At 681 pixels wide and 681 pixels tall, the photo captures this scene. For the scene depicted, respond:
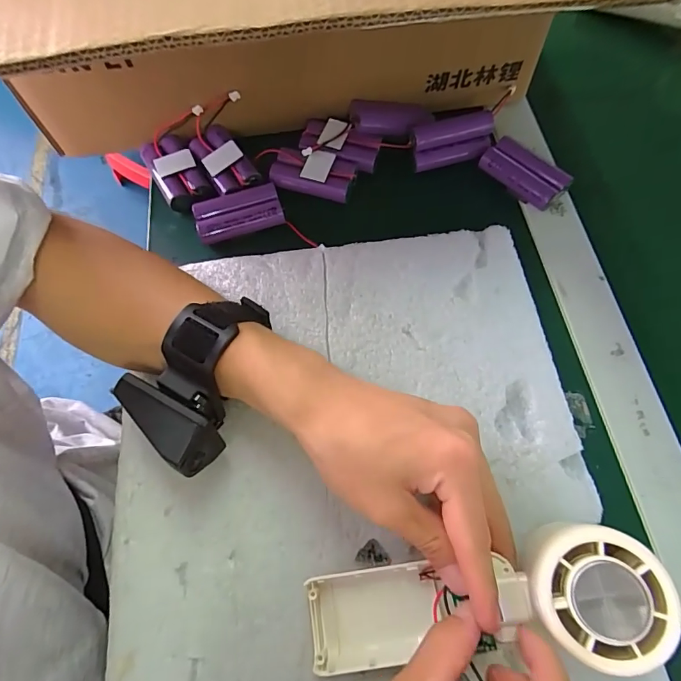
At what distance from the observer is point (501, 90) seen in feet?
1.231

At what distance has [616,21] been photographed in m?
0.443

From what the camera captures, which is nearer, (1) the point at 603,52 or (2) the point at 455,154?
(2) the point at 455,154

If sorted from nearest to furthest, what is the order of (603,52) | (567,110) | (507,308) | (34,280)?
(34,280)
(507,308)
(603,52)
(567,110)

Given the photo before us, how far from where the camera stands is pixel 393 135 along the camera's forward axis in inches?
13.92

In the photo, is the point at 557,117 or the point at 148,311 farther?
the point at 557,117

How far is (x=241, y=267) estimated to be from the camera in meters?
0.321

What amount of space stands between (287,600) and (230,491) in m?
0.067

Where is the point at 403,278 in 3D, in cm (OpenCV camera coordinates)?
(4.6, -4.5, 31.4)

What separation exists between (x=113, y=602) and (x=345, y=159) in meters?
0.339

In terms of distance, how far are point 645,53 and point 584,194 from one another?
0.170 m

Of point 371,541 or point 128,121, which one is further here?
point 128,121

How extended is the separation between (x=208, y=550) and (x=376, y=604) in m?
0.097

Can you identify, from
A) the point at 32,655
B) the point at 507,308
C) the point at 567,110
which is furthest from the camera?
the point at 567,110

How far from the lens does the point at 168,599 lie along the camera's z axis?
23.4 cm

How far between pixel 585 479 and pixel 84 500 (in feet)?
1.175

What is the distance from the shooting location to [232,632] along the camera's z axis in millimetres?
229

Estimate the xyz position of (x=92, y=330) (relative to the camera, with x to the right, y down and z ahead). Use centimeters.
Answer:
(-15.0, -0.6, 26.2)

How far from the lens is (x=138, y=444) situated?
26.8cm

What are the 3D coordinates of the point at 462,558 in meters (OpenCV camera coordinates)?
(0.055, 0.099, 0.197)

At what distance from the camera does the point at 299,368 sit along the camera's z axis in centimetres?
22.6

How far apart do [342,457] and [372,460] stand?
0.015m

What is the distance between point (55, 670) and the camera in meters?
0.227
